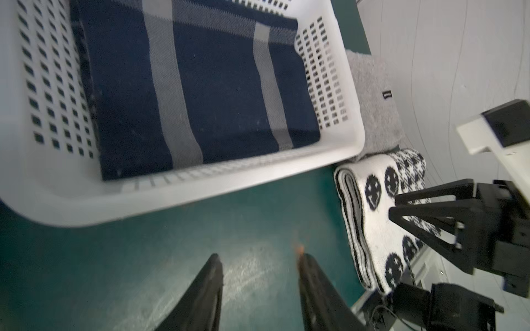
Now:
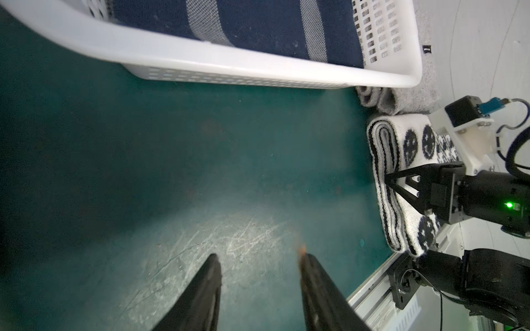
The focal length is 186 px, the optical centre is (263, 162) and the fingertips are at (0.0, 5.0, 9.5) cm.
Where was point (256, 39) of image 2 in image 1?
[220, 126]
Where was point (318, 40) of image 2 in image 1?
[278, 113]
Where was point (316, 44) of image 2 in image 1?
[277, 117]
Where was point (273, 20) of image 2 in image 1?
[237, 106]
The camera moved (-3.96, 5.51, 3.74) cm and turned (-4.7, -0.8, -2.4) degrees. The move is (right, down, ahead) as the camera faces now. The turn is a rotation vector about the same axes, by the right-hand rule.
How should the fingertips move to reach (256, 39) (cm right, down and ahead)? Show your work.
Match in image 1: (220, 126)
Lens distortion: small
With the camera's turn undone = (220, 126) rotated by (4.7, 0.8, 2.4) degrees = (224, 108)
Parallax in y = 108 - 39 = 69 px
Pixels from centre = 108 - 162 = -54 px
Depth = (focal length * move down - pixels from centre * move ahead) / parallax = (186 * 5.51 - (-54) * 3.74) / 69 = (1024.86 - (-201.96)) / 69 = 1226.82 / 69 = 17.8 cm
Right of the camera ~ -0.7 cm
Down from the camera ~ -11.1 cm
From the fingertips = (right, down, depth) - fingertips = (-0.7, -11.1, 17.8) - (0.0, 5.0, 9.5) = (-0.7, -16.1, 8.3) cm
Is that point where the fingertips would close? no
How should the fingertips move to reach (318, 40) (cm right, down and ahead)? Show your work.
Match in image 1: (278, 113)
Lens distortion: small
With the camera's turn undone = (278, 113) rotated by (4.7, 0.8, 2.4) degrees = (283, 97)
Parallax in y = 97 - 40 = 57 px
Pixels from centre = 97 - 162 = -65 px
Depth = (focal length * move down - pixels from centre * move ahead) / parallax = (186 * 5.51 - (-65) * 3.74) / 57 = (1024.86 - (-243.1)) / 57 = 1267.96 / 57 = 22.2 cm
Right of the camera ~ 6.6 cm
Down from the camera ~ -13.7 cm
From the fingertips = (right, down, depth) - fingertips = (6.6, -13.7, 22.2) - (0.0, 5.0, 9.5) = (6.6, -18.7, 12.7) cm
Is that point where the fingertips would close? no
